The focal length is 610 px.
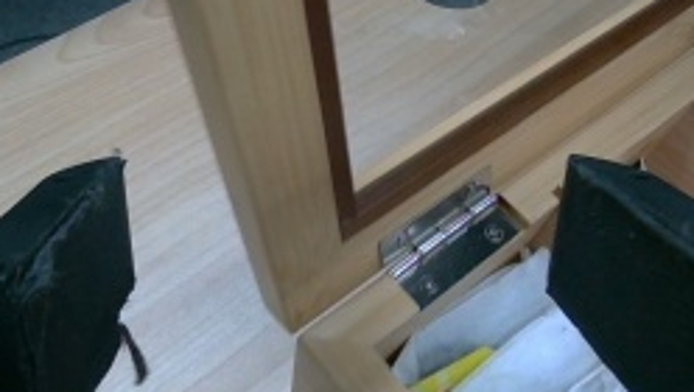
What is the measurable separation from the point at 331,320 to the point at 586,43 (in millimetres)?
105

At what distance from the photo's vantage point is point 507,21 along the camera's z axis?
1.032ft

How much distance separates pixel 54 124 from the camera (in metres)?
0.251

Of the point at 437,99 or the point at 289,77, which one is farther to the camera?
the point at 437,99

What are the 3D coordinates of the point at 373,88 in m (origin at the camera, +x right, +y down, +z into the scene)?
(0.011, -0.049, 0.280)

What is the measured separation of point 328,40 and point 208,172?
0.502ft

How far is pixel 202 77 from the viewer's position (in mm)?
98

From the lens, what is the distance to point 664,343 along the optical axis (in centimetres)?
6.7

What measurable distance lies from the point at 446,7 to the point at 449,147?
0.188 metres

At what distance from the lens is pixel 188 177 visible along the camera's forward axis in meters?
0.243

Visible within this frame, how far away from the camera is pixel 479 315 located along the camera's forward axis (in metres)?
0.168

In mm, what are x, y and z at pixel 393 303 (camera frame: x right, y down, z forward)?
(10, 25, 143)

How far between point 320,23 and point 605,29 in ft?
0.362

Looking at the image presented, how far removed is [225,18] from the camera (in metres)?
0.090

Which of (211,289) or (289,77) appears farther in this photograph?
(211,289)

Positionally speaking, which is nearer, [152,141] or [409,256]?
[409,256]

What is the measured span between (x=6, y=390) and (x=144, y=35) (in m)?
0.250

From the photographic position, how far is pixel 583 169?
0.086m

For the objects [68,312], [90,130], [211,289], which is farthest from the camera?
[90,130]

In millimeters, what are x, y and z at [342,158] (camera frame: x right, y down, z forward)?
(-1, -7, 120)

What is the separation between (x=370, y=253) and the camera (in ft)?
0.468

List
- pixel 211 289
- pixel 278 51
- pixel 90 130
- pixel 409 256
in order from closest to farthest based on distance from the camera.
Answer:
pixel 278 51, pixel 409 256, pixel 211 289, pixel 90 130

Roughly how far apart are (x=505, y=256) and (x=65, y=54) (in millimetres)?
219
